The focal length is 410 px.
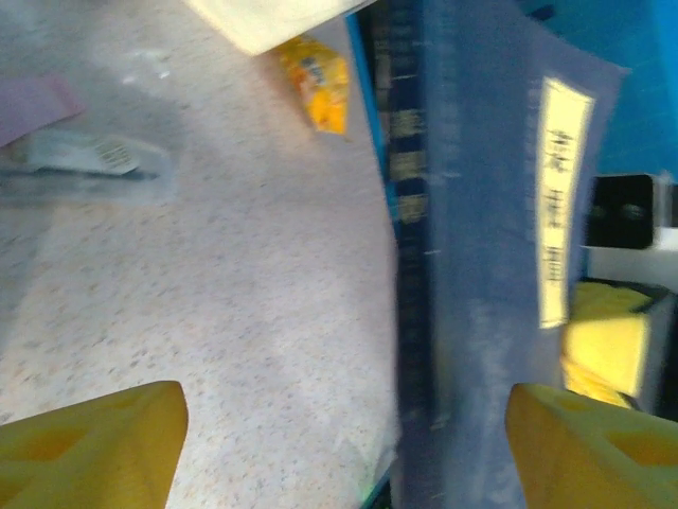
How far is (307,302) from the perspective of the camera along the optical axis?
437 mm

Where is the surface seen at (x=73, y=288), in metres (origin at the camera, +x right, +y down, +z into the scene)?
(-0.155, 0.020, 0.238)

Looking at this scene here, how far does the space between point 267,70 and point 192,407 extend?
0.36 metres

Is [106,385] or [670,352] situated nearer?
[670,352]

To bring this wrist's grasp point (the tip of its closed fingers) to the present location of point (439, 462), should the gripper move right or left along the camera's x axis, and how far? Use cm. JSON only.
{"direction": "right", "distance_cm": 2.2}

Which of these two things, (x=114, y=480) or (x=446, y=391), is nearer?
(x=114, y=480)

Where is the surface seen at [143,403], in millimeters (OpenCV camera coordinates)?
(-37, 29, 78)

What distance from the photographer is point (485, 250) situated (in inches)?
4.26

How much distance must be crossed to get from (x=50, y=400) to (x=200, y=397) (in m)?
0.10

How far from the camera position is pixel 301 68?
1.463ft

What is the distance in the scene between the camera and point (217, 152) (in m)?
0.36

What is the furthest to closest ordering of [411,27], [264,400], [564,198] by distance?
[264,400] > [564,198] > [411,27]

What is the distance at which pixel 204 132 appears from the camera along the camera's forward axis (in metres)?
0.36

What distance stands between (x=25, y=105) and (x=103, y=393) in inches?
6.62

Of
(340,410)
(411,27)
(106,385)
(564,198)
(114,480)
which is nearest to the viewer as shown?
(114,480)

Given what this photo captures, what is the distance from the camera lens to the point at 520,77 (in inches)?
4.67

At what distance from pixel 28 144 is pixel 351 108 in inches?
19.34

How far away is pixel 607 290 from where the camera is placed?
0.675ft

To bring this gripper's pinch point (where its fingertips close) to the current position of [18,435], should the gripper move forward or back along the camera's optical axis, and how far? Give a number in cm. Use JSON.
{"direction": "back", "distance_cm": 2.5}

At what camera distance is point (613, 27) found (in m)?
0.57

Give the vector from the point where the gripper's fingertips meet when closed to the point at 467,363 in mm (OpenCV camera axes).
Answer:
(30, -8, 8)

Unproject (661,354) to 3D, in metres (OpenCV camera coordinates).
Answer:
(0.145, 0.045, 0.184)

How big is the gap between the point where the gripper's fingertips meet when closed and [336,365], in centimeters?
37.7

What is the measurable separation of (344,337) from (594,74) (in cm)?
38.6

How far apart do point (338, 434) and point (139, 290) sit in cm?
26.9

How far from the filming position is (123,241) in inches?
10.64

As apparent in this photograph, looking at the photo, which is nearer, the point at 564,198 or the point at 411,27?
the point at 411,27
